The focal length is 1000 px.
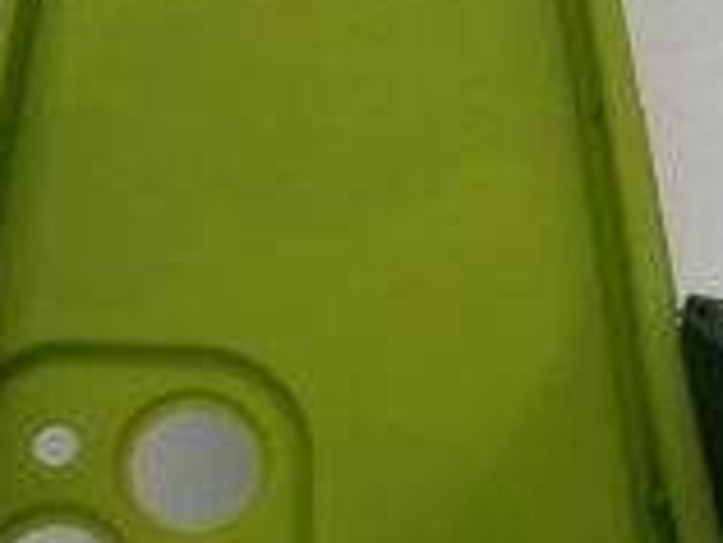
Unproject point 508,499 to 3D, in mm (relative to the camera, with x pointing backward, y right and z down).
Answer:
(-90, 12, 20)

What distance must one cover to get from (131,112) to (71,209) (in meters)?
0.014

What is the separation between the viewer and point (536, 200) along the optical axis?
10.5cm

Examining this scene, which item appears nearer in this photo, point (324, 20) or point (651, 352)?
point (651, 352)

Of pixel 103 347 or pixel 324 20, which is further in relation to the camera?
pixel 324 20

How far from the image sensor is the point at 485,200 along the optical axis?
0.344 feet

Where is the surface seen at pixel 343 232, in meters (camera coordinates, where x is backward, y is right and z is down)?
(-0.101, -0.002, -0.004)

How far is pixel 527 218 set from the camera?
0.104 m

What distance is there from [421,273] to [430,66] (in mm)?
27

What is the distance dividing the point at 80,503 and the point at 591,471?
0.148 ft

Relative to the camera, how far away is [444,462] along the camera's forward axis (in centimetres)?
9.1

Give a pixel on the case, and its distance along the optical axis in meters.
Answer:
(292,209), 0.102 meters

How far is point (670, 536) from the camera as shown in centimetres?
8.8

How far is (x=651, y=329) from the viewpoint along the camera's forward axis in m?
0.095

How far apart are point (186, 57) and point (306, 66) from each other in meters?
0.014

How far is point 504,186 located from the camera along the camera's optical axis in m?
0.106

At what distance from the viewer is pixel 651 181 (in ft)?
0.336
